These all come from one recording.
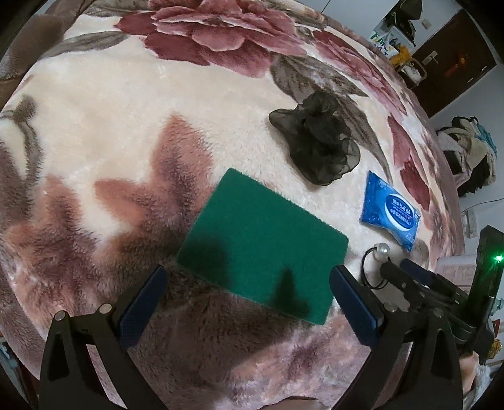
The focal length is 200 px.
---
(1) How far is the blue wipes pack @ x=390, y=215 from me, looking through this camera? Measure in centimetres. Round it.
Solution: Approximately 20 cm.
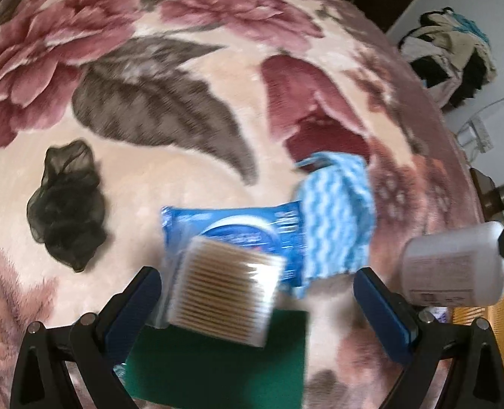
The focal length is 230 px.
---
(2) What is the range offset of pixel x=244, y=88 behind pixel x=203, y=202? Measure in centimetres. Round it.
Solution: About 7 cm.
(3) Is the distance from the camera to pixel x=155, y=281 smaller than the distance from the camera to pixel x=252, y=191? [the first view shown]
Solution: Yes
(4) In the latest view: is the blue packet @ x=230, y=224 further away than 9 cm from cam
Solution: Yes
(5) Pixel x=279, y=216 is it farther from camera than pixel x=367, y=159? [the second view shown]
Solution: No
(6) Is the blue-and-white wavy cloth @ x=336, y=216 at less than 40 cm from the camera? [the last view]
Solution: Yes
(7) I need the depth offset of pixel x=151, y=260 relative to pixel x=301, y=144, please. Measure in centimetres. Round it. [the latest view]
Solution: -9 cm.
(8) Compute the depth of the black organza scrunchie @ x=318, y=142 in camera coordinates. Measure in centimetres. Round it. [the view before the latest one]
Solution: About 16 cm.
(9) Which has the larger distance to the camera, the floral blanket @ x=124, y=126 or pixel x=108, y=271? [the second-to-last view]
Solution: The floral blanket @ x=124, y=126 is the farther one.
